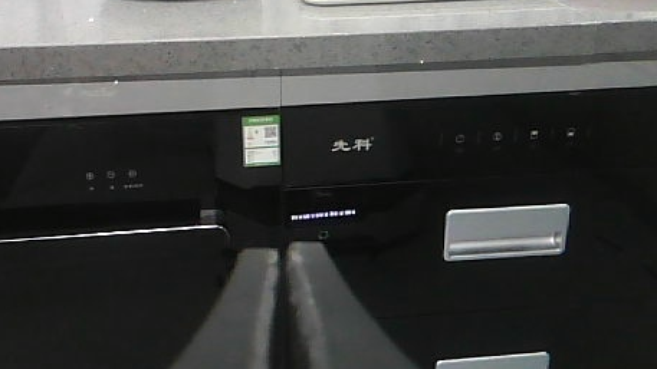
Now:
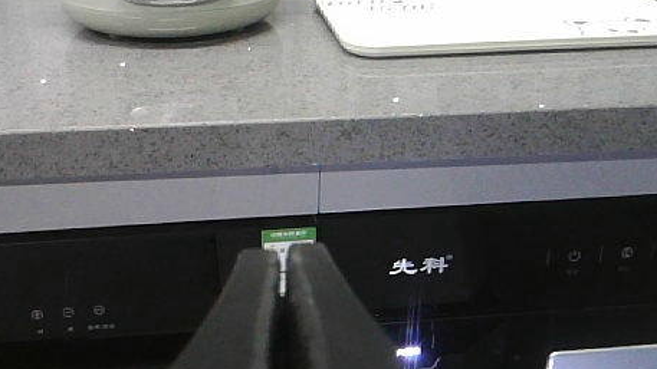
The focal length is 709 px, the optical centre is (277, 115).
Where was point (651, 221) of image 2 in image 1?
[512, 113]
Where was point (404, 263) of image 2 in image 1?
[341, 143]
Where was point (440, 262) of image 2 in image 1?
[366, 142]
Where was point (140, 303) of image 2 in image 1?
[159, 169]
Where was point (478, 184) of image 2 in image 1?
[389, 85]
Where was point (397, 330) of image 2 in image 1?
[337, 192]
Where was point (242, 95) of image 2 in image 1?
[228, 26]
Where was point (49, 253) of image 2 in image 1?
[98, 131]
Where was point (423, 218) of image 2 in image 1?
[353, 110]
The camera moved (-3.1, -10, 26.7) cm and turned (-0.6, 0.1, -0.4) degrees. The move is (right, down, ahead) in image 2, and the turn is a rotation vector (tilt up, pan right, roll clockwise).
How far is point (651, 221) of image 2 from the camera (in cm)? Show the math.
Match in image 1: (512, 113)
Lens distortion: small
Without the rotation = (512, 113) rotated by (0.6, -0.1, 0.4) degrees = (511, 107)
Parallax in x = 511 − 651 = -140 px
Pixels from centre = 511 − 277 = 234 px
Depth = (focal length × move right − pixels from centre × move ahead) / parallax = (709 × (-3.1) − 234 × 26.7) / (-140) = (-2197.9 − 6247.8) / (-140) = -8445.7 / (-140) = 60.3 cm
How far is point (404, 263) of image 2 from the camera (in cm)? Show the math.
Match in image 1: (341, 143)
Lens distortion: small
Without the rotation = (341, 143) rotated by (0.6, -0.1, 0.4) degrees = (340, 136)
Parallax in y = 136 − 263 = -127 px
Pixels from centre = 136 − 115 = 21 px
Depth = (focal length × move down − pixels from centre × move ahead) / parallax = (709 × (-10) − 21 × 26.7) / (-127) = (-7090 − 560.7) / (-127) = -7650.7 / (-127) = 60.2 cm
